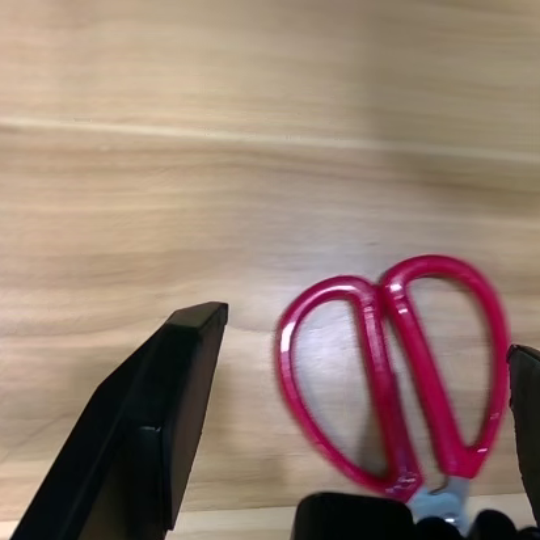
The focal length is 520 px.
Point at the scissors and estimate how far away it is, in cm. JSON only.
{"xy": [383, 300], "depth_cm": 18.9}
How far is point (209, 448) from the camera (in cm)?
18.0
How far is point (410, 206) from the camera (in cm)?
19.9
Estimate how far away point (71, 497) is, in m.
0.07
